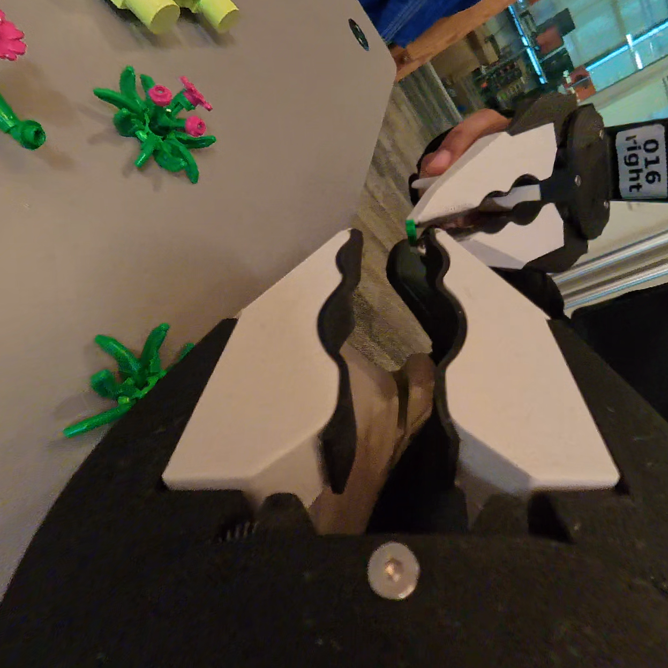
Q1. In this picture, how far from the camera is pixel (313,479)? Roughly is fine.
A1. 7 cm

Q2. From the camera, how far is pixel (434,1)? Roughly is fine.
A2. 152 cm

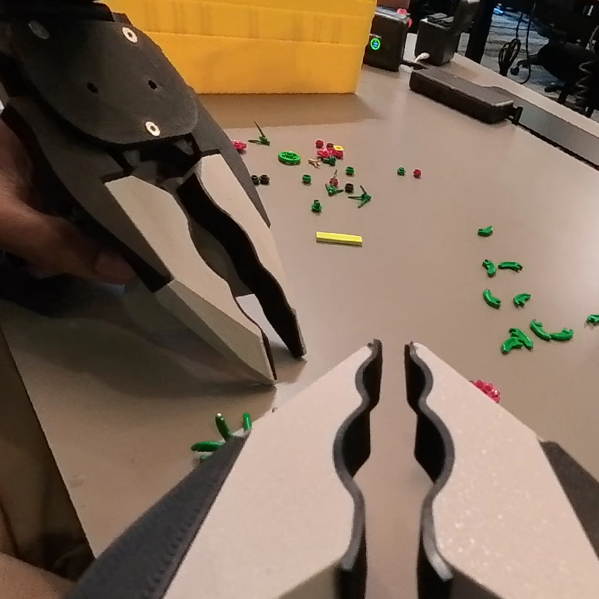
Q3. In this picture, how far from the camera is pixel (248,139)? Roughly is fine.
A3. 48 cm

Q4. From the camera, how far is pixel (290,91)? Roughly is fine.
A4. 59 cm

